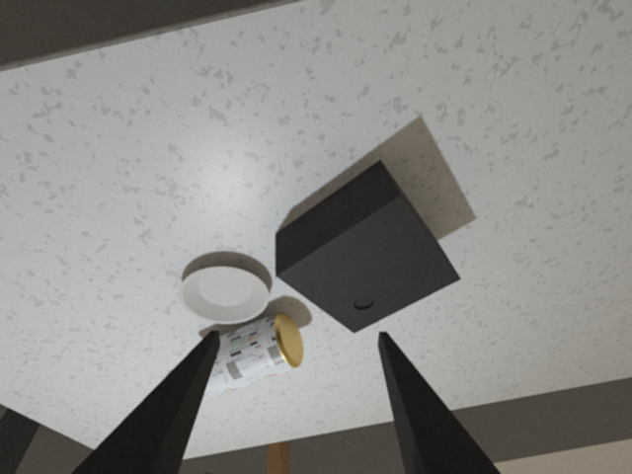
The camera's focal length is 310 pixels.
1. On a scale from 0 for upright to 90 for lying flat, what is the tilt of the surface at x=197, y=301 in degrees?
~51°
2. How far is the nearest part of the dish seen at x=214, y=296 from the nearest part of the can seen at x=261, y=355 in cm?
~1 centimeter
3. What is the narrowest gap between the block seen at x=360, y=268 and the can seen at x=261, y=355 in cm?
~7 centimeters
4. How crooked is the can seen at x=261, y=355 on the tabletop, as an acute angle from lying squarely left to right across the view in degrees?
~26°
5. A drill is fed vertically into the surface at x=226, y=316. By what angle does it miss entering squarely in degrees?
~39°
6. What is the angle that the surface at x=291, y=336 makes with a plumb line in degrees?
~0°
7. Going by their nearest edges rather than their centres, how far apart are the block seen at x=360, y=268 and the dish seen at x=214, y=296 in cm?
~4 centimeters
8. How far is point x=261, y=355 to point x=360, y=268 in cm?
~16 centimeters
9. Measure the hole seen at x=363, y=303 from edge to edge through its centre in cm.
~2 centimeters
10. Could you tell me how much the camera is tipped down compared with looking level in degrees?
~50°
